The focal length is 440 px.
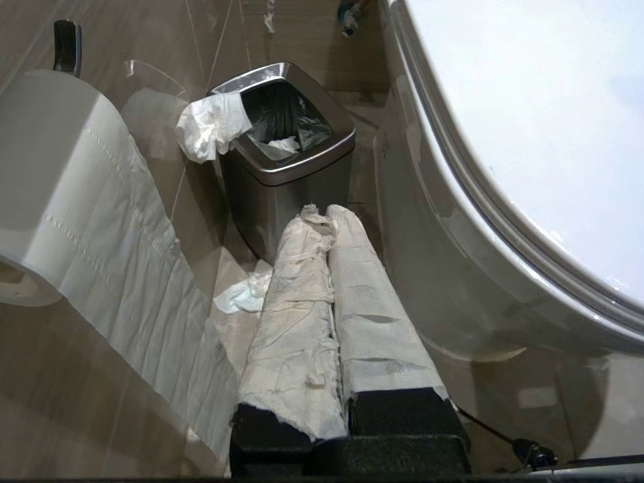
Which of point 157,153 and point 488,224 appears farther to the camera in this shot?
point 157,153

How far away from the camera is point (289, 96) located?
2.505 feet

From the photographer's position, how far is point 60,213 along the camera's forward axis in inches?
6.92

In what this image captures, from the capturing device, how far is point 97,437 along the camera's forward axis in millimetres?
396

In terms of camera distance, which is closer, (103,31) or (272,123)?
(103,31)

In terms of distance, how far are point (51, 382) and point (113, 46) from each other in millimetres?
294

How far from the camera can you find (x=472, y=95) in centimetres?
45.2

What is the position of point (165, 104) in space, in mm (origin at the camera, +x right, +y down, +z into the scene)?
(-188, -164, 507)

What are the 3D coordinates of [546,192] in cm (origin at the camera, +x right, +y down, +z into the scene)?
(18.8, -4.1, 38.5)

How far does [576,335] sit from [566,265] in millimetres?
81

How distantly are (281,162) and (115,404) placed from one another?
39.1 centimetres

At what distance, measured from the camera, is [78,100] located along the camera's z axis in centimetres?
19.9

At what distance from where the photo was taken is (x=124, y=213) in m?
0.228

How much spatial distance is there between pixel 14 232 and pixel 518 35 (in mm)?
533

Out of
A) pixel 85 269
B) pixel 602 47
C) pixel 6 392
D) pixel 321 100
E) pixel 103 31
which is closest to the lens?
pixel 85 269

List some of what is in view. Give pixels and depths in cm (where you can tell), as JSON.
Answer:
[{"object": "steel bin", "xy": [286, 147]}, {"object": "hanging paper roll", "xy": [19, 175], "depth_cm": 17.2}]

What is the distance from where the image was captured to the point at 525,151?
40.9 cm

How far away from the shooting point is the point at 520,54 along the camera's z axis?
1.594 ft
